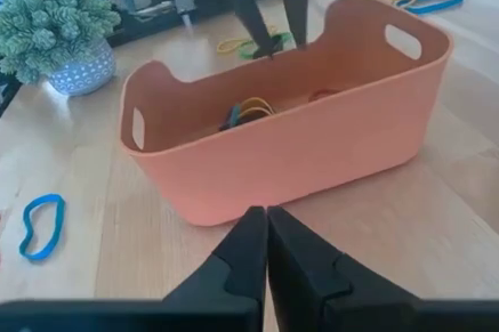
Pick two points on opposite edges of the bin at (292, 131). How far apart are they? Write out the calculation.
Actual size ≈ 18.0 cm
Edge pixels: (135, 160), (449, 55)
Size in the image = √((449 - 135)² + (160 - 55)²) = 331 px
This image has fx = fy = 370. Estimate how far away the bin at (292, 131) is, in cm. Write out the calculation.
Depth = focal length · actual size / size in the image = 370 · 18.0 / 331 = 20.1 cm
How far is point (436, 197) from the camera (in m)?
0.228
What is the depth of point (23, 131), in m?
0.466
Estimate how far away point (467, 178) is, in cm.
23.4
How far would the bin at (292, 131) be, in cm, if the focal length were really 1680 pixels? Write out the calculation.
Depth = focal length · actual size / size in the image = 1680 · 18.0 / 331 = 91.4 cm
